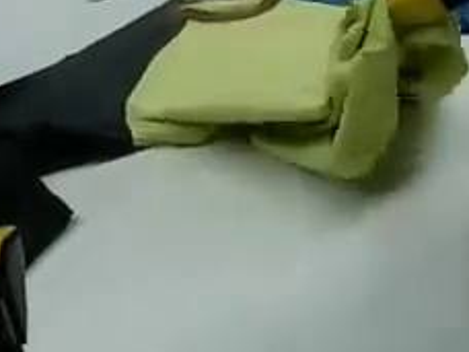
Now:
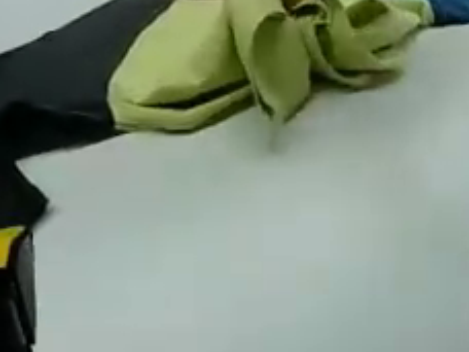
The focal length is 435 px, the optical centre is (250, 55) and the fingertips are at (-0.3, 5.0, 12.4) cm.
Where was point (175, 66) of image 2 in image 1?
[190, 86]
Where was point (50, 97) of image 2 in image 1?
[71, 117]
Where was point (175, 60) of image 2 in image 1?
[189, 80]
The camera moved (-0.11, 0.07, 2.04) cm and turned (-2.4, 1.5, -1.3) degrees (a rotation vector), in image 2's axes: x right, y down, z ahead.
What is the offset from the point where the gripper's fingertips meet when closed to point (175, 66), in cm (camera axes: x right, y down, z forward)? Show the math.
Same point in image 1: (190, 86)
Lens distortion: small
Without the rotation = (190, 86) rotated by (2.4, -1.5, 1.3) degrees = (178, 66)
Disparity in x = 178 - 175 = 3 px, too small to triangulate
Estimated depth ≈ 32.7 cm
Right of the camera = (x - centre x) · depth / focal length = (175 - 250) · 32.7 / 435 = -5.6 cm
Down from the camera = (y - centre y) · depth / focal length = (66 - 55) · 32.7 / 435 = 0.8 cm
From the fingertips = (right, down, depth) - fingertips = (-5.6, 0.8, 32.7) - (-0.3, 5.0, 12.4) = (-5.3, -4.2, 20.3) cm
Would closing now pinch that exact spot? no
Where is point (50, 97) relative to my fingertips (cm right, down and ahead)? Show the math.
Same point in image 1: (71, 117)
Lens distortion: too large to triangulate
Estimated depth ≈ 29.2 cm
Right of the camera ≈ -14.5 cm
Down from the camera ≈ 3.1 cm
From the fingertips = (right, down, depth) - fingertips = (-14.5, 3.1, 29.2) - (-0.3, 5.0, 12.4) = (-14.2, -1.9, 16.8) cm
Would closing now pinch that exact spot? no
